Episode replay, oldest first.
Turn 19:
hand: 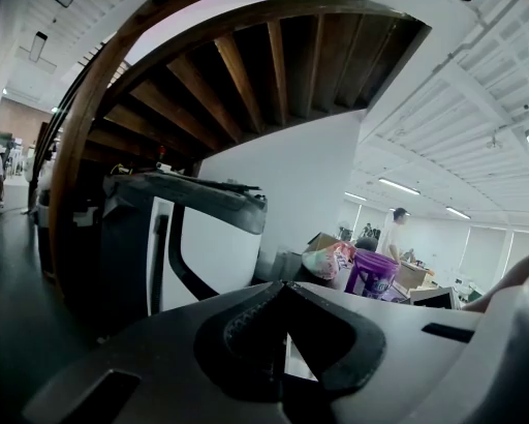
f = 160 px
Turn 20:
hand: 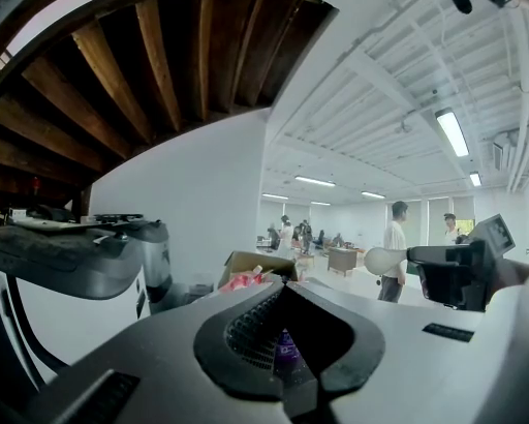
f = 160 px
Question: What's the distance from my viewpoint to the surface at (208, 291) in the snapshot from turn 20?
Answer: 1.03 m

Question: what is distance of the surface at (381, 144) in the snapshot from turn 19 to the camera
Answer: 2.00 m

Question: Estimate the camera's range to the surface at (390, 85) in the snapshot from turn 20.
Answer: 0.83 m

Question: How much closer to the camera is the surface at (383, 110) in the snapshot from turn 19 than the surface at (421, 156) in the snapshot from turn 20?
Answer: 0.76 m

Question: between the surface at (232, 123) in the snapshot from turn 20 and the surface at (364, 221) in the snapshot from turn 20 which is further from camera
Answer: the surface at (364, 221) in the snapshot from turn 20

